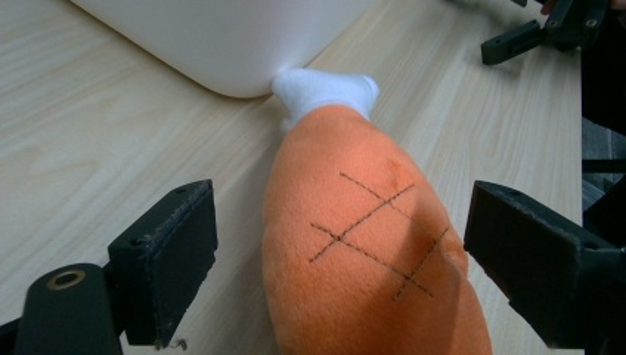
Looking at this photo, what's the depth of pixel (189, 123)? Around 161 mm
Tell me the distance from the viewpoint to pixel (485, 141). Around 219 mm
Depth check: which is nearer the camera, pixel (406, 323) or pixel (183, 48)? Pixel (406, 323)
whats closer to the camera pixel (27, 145) or pixel (451, 197) Pixel (27, 145)
Check: pixel (73, 203) nearer than 300 mm to camera? Write 1 for yes and 0 for no. 1
Can you measure pixel (485, 141) to pixel (27, 145)? Around 253 mm
I'd like to know the distance between pixel (451, 197) and pixel (406, 323). Around 112 mm
